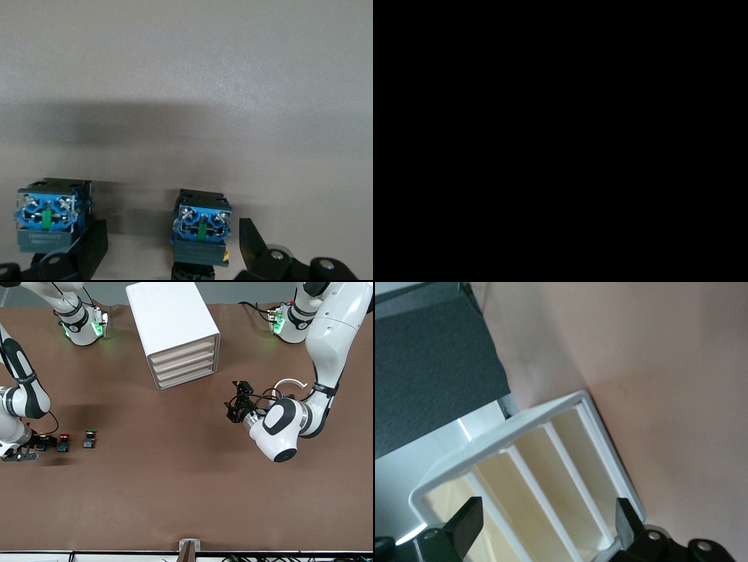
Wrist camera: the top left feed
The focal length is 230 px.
Q: What distance separates the yellow button @ column 226, row 255 from the camera?
A: Close to 15.1 centimeters.
Q: quick q: the spot at pixel column 349, row 134 under 8 centimeters from the cam? (Y/N)
A: N
Q: The yellow button @ column 226, row 255 from the spot at pixel column 154, row 166, distance?
A: Around 7.8 centimeters, point to point.
Q: the spot at pixel column 166, row 88 further than 6 centimeters from cam
(Y/N)
A: Y
Q: Estimate depth: the spot at pixel column 97, row 64.
A: Estimated at 14.9 centimeters.
Q: From the camera, how far is the spot at pixel column 140, row 143?
A: Estimated at 15.8 centimeters.
Q: Q: distance between the spot at pixel column 97, row 64 and the spot at pixel column 166, row 88?
A: I get 4.8 centimeters.
Q: Give the depth of the spot at pixel column 154, row 166 relative to the camera.
A: I'd say 16.1 centimeters.
